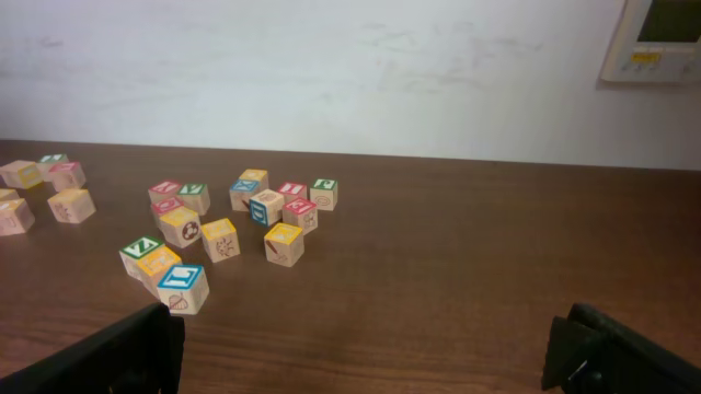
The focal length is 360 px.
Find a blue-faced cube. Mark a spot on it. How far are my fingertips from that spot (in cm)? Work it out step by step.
Where the fingertips would meet: at (346, 326), depth ≈ 9.5 cm
Blue-faced cube: at (183, 286), depth ≈ 29.9 cm
Forward = object depth - fingertip depth = 29.9 - 9.5 = 20.4 cm
Right of the fingertips ≈ -13.9 cm
Down from the fingertips ≈ 4.2 cm
Distance = √(forward² + right² + down²) = √(20.4² + (-13.9)² + 4.2²) = 25.0 cm
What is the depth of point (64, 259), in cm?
37.4
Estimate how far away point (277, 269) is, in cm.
36.3
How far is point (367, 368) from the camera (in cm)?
26.8
